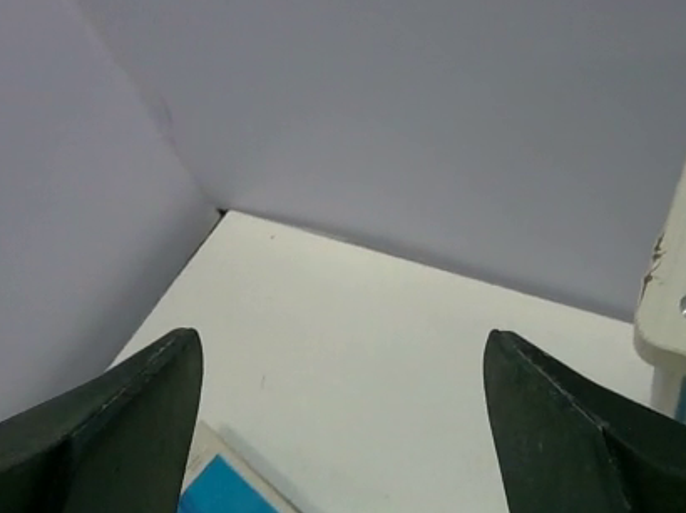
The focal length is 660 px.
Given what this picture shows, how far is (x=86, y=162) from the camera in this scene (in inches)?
28.38

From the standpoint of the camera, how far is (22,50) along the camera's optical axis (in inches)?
24.77

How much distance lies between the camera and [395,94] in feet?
1.767

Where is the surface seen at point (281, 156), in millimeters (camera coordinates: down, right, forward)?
(-108, -65, 707)

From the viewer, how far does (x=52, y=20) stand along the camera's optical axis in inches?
25.45

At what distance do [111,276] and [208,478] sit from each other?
0.992 ft

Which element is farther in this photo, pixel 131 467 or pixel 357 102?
pixel 357 102

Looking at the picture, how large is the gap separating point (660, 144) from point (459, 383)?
28.7 cm

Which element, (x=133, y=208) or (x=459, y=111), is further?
(x=133, y=208)

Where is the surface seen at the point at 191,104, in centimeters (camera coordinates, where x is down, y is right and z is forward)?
(-16.6, -16.5, 71.6)

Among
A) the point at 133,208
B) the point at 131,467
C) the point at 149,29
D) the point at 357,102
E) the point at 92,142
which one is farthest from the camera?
the point at 133,208

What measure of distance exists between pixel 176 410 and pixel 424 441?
0.500m

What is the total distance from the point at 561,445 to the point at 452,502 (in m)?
0.502

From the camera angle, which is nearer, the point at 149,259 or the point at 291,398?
the point at 291,398

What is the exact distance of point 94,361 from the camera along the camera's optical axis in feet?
2.615

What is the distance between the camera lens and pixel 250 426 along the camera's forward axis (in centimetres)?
66.2

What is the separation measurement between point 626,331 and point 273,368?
1.150ft

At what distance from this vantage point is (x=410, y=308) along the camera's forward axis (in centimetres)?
69.3

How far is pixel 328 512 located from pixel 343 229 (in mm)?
315

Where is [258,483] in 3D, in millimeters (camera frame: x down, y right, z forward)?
(202, -75, 586)

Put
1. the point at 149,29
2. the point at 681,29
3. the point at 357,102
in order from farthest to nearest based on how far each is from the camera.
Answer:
the point at 149,29 > the point at 357,102 > the point at 681,29

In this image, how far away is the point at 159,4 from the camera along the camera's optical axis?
1.977 feet

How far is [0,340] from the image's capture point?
69.0cm
